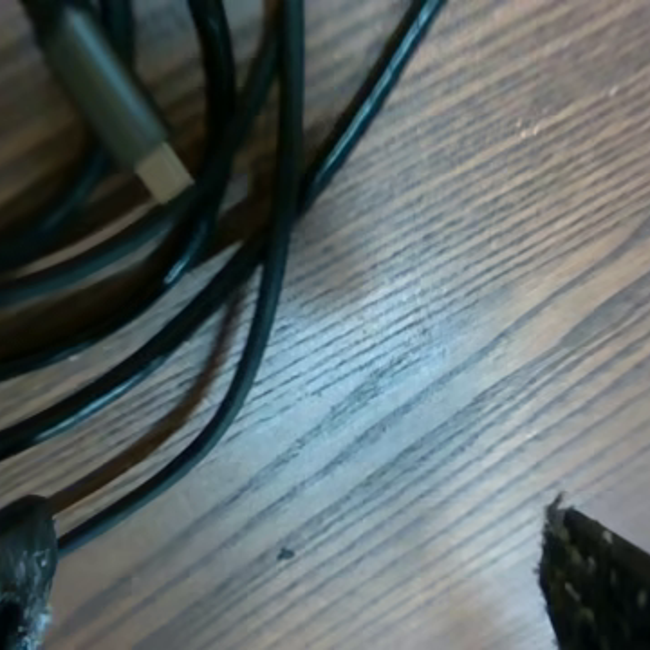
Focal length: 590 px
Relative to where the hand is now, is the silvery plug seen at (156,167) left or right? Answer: The answer is left.
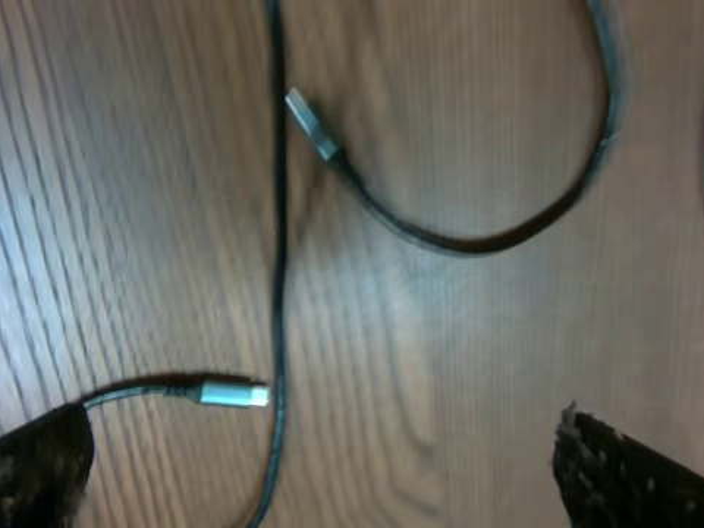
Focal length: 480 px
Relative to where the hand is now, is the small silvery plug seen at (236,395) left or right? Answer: The answer is left.
